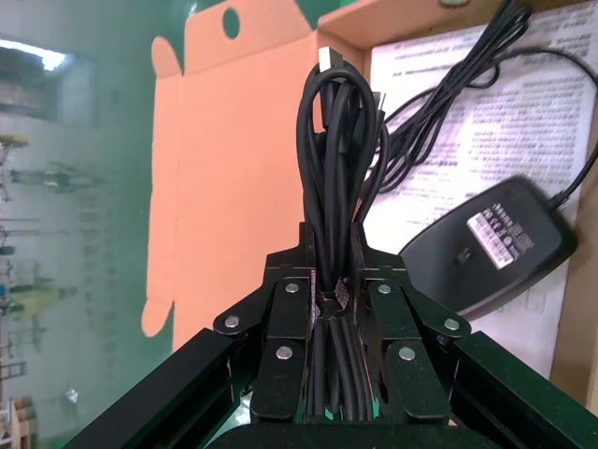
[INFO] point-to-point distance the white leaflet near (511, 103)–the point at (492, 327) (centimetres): 12.6
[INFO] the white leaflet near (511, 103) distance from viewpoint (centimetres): 21.9
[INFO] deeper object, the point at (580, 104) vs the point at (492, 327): point at (492, 327)
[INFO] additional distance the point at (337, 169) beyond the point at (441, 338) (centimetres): 4.1
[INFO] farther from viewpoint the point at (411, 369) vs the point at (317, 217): point at (317, 217)
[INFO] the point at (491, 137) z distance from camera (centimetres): 22.8
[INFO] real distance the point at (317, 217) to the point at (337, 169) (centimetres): 1.9
